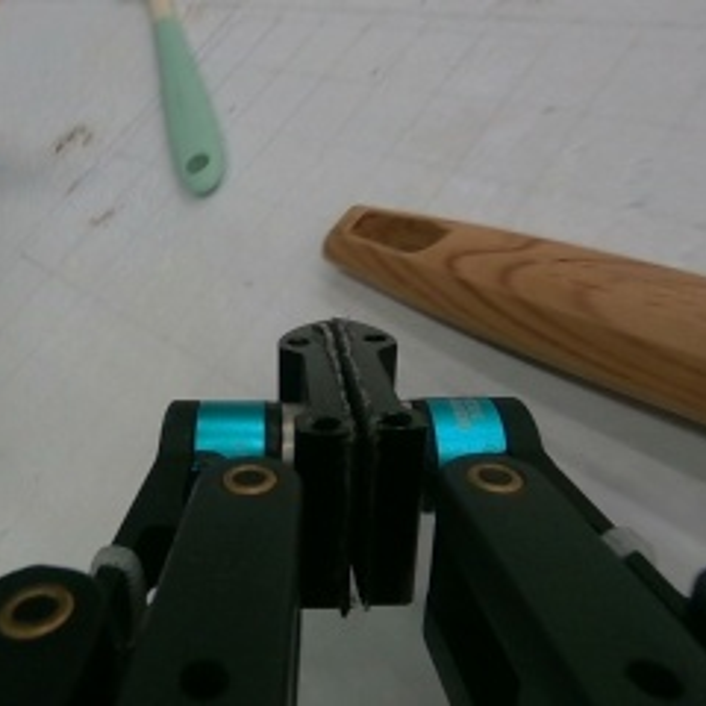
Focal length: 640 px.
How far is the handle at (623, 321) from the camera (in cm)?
10.7
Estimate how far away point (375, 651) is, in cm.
10.3
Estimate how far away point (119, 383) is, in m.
0.160
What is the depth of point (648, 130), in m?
0.134
